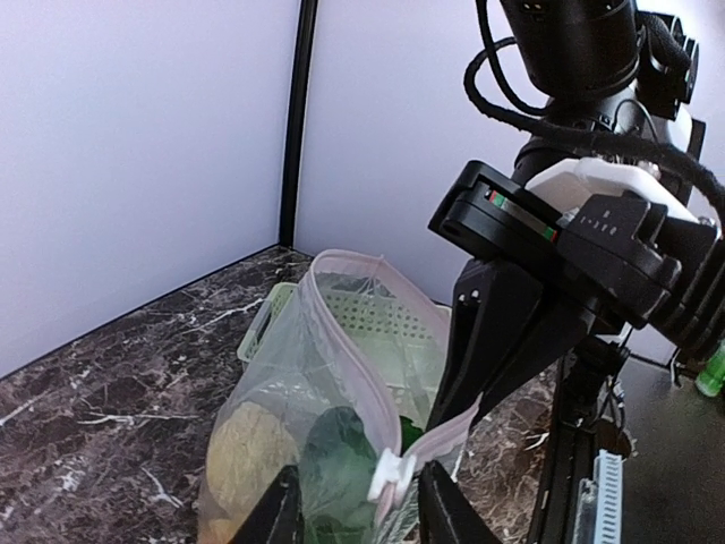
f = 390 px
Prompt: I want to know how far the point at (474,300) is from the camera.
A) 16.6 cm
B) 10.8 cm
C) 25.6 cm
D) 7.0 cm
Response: A) 16.6 cm

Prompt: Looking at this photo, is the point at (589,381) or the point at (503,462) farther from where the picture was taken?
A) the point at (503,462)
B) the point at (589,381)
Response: B) the point at (589,381)

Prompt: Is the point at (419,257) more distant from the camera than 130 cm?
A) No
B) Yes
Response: A) No

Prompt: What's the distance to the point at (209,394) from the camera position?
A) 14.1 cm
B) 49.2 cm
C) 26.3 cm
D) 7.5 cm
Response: B) 49.2 cm

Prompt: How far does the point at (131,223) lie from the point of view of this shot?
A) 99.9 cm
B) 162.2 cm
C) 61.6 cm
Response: C) 61.6 cm

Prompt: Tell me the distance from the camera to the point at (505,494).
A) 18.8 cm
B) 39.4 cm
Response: B) 39.4 cm

